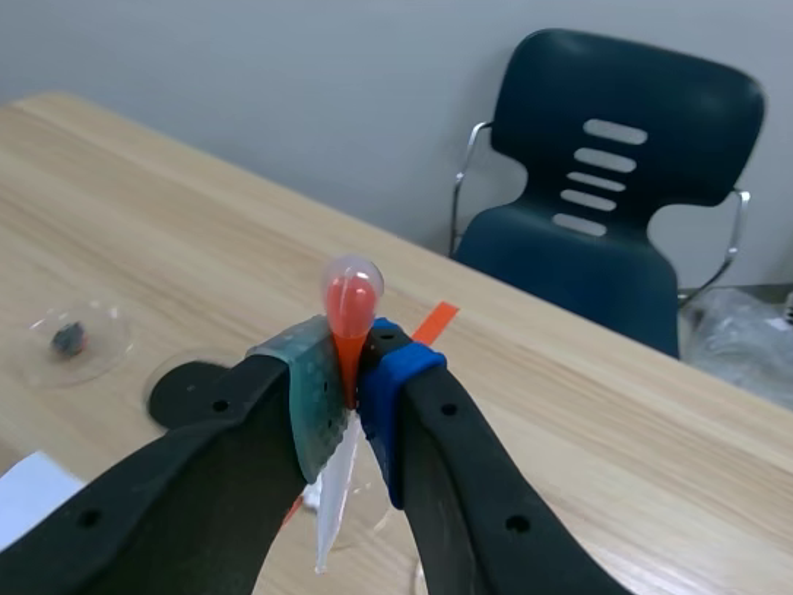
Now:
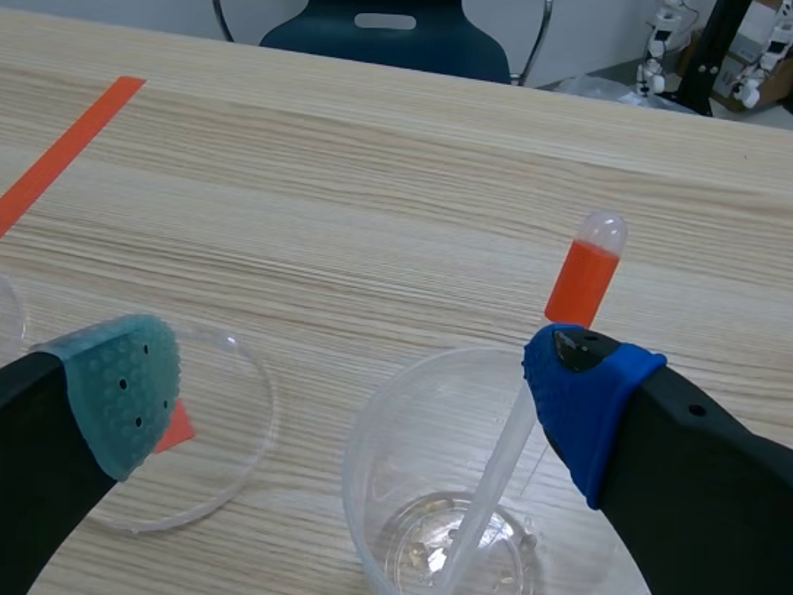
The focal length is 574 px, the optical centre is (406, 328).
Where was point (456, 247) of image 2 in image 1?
[673, 511]
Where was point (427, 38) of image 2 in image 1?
[611, 251]
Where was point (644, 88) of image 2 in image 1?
[792, 314]
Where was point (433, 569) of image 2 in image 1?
out of view
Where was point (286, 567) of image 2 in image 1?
out of view
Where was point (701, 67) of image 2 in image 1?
out of view
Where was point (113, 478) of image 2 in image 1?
on the gripper
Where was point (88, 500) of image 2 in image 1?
on the gripper
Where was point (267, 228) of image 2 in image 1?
[544, 458]
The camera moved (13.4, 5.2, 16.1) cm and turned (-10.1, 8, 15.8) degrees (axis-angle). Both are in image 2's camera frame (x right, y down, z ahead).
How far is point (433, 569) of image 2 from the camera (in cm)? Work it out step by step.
Same point in image 1: out of view, so can't triangulate
Depth by eye ≈ 21.5 cm
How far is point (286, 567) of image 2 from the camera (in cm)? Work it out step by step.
Same point in image 1: out of view, so can't triangulate
Depth by eye ≈ 21.4 cm
